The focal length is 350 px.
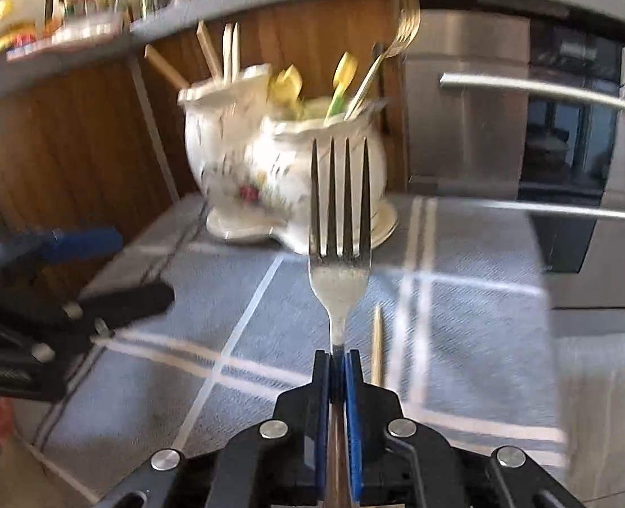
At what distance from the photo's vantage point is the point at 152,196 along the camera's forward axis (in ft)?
2.036

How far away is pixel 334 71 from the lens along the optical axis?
485 millimetres

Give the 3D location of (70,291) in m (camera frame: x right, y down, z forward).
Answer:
(-0.367, 0.049, 0.428)

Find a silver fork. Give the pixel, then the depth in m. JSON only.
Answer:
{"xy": [340, 279], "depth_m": 0.133}

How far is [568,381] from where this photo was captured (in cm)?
59.7

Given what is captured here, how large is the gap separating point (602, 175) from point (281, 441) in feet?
2.234

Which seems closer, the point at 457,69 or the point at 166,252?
the point at 166,252

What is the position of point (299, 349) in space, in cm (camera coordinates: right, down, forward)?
(-0.9, 6.1, 21.5)

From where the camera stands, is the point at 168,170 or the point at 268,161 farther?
the point at 168,170

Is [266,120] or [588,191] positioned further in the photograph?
[588,191]

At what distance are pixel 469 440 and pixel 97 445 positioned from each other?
0.736ft

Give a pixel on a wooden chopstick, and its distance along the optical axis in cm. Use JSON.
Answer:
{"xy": [376, 343], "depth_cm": 20.8}

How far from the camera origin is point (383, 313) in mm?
228

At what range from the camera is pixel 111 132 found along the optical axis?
0.500 m

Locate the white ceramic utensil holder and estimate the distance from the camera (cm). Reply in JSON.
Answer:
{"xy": [282, 163], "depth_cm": 23.1}

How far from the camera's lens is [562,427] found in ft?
0.430

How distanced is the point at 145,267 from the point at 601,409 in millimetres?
894

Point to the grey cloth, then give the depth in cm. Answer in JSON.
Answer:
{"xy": [479, 314], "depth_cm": 20.9}

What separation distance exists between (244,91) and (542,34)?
464 millimetres

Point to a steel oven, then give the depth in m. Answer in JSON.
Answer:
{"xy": [563, 135], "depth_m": 0.441}

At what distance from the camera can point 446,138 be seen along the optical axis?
51.0cm

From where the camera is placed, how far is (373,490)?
59 millimetres
